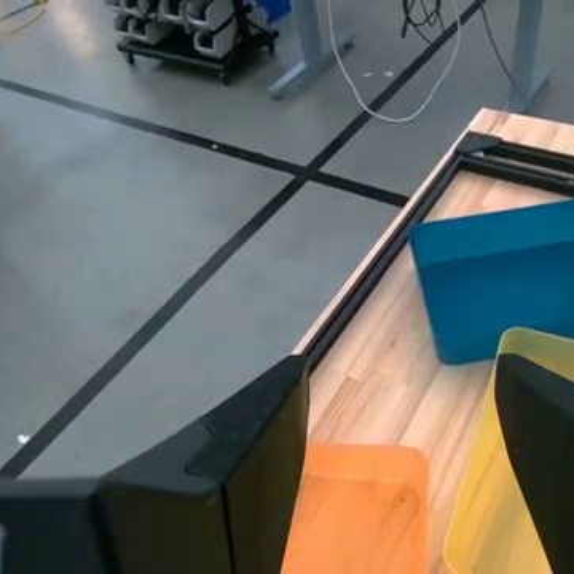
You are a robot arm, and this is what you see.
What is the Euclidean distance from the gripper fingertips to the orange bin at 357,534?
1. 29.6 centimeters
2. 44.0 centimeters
2
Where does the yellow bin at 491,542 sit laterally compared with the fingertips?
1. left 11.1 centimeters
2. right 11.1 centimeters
2
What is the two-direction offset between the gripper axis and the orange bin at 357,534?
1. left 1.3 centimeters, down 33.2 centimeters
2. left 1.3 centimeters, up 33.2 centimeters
1
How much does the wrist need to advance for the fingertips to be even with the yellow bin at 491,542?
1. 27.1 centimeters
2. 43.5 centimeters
1
